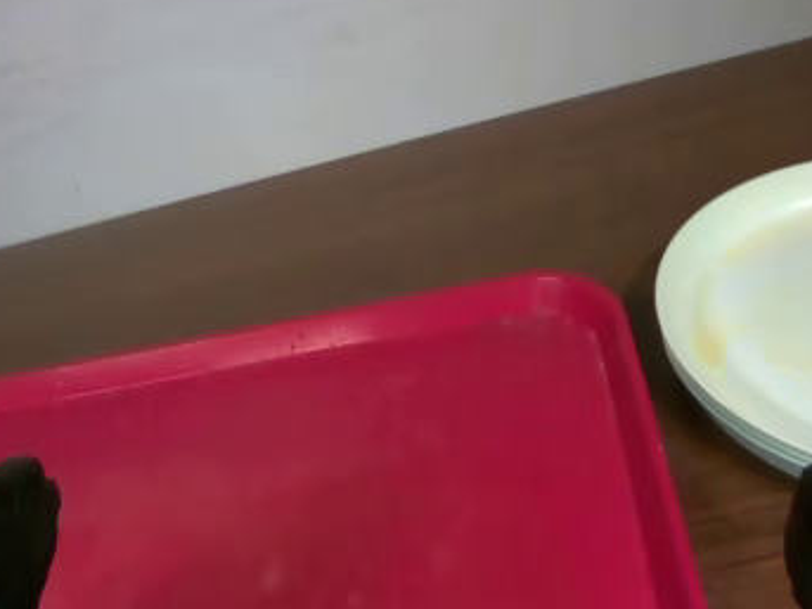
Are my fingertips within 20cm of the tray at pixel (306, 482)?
no
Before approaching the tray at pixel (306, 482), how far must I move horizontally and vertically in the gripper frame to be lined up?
left 5.0cm and down 17.4cm
